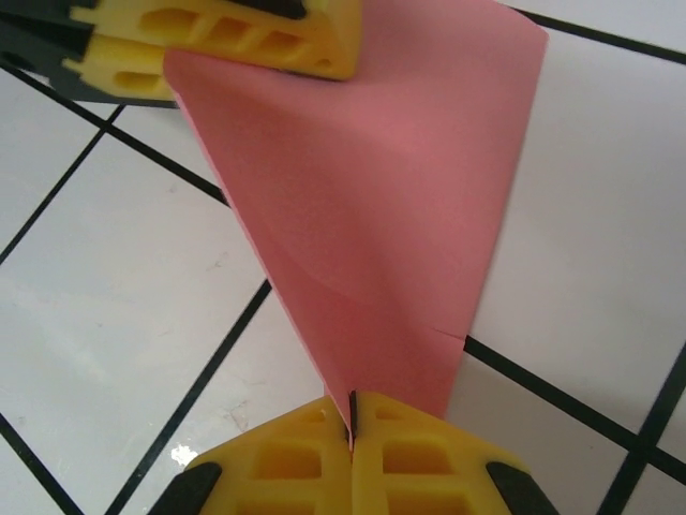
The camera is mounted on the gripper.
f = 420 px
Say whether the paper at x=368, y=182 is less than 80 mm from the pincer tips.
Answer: Yes
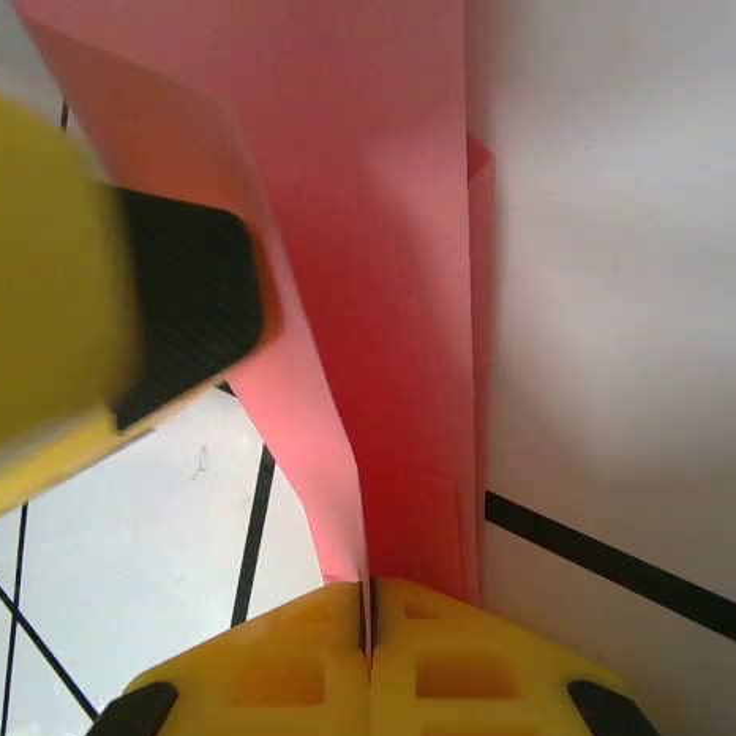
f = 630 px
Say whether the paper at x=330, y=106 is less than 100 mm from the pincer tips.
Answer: Yes
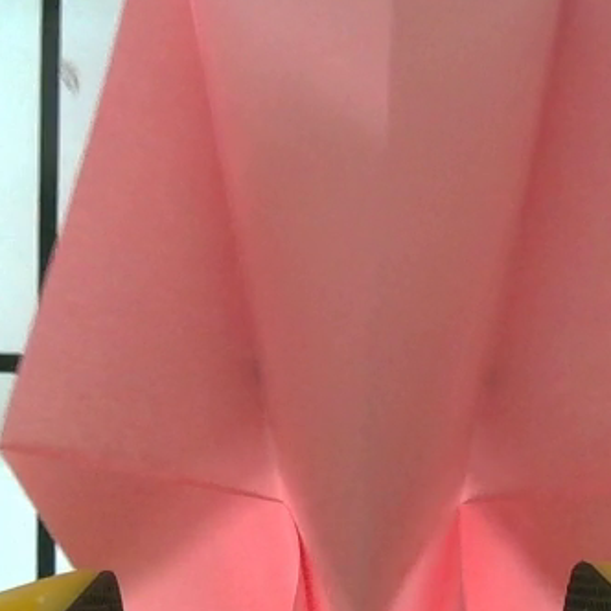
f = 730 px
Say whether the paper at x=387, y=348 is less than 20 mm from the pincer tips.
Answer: No
